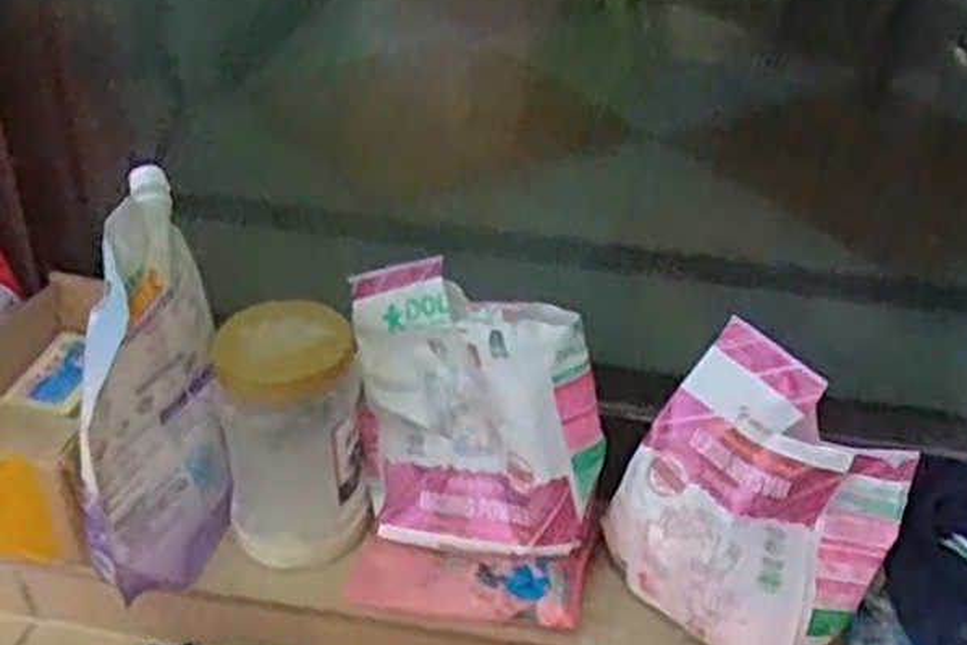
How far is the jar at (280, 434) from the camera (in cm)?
80.4
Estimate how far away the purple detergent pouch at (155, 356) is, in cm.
77.3
